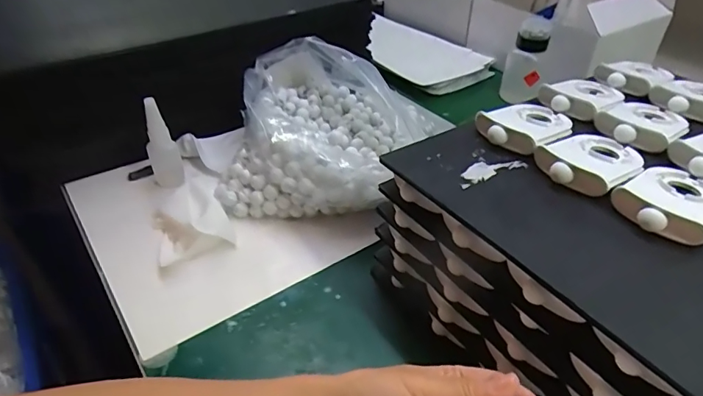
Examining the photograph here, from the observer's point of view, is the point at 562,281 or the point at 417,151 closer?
the point at 562,281

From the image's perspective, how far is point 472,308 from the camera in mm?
352

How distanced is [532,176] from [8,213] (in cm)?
94.6

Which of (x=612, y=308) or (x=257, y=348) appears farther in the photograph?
(x=257, y=348)

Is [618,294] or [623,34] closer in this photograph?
[618,294]

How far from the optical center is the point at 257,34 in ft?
1.797

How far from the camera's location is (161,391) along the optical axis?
31.5 cm

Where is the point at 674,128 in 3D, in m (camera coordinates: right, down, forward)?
(0.273, -0.059, 0.404)

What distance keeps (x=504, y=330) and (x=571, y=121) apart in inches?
7.85

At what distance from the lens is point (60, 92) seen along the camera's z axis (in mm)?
469

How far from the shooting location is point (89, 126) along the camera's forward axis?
497 millimetres

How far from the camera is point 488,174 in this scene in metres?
0.362

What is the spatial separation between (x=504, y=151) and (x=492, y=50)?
0.602 meters

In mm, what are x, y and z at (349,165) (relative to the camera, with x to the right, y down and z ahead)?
(-2, -31, 453)

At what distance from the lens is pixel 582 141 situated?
0.382m

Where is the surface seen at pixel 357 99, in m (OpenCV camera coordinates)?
(0.008, -0.125, 0.609)

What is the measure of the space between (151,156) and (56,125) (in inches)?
3.92

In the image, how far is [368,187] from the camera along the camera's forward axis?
47.2 cm

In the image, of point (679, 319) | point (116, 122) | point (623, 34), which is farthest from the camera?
point (623, 34)

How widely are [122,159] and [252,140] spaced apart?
158 millimetres

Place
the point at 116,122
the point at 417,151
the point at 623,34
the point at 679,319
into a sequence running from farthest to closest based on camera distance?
the point at 623,34 > the point at 116,122 > the point at 417,151 > the point at 679,319

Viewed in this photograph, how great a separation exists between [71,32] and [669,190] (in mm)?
763

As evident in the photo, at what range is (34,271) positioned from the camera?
3.226 feet
